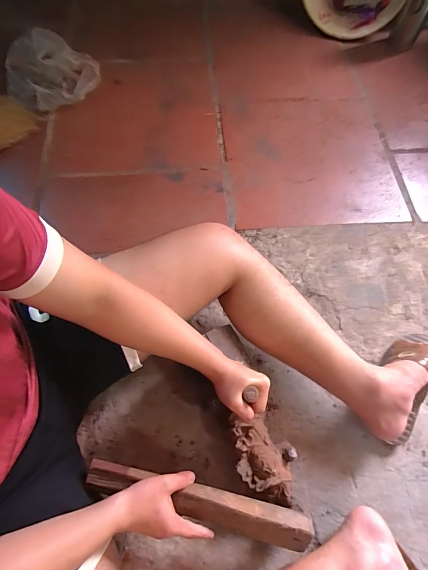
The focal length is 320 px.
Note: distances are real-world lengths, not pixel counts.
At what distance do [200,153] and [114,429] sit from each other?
2.403 feet

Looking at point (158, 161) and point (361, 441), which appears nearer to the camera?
point (361, 441)

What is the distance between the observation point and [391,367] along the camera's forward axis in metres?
0.600

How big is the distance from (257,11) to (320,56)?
300 mm

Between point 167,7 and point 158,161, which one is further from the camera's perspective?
point 167,7

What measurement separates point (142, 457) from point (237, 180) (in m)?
0.709

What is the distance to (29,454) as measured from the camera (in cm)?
44.1

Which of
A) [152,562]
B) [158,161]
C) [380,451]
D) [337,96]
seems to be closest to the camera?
[152,562]

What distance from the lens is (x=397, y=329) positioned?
0.725m

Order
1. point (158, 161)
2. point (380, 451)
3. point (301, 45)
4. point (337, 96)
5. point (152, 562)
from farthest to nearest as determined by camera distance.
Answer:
point (301, 45)
point (337, 96)
point (158, 161)
point (380, 451)
point (152, 562)

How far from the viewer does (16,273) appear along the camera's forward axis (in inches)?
12.81

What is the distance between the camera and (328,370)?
1.874 ft

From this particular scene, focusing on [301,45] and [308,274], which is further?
[301,45]

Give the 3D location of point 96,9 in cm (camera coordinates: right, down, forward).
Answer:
(-38.9, -91.6, 107.2)

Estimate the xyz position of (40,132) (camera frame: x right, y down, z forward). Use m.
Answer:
(-0.474, -0.417, 0.884)

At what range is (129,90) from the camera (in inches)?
39.39

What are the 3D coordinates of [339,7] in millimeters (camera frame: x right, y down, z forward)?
(458, -1012, 1163)

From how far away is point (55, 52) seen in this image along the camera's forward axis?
0.871 metres

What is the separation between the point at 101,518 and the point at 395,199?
0.974 m

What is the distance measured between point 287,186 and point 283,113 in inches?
10.75

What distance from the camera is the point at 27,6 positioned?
3.376ft

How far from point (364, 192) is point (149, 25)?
2.904ft

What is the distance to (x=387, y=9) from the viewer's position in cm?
110.4
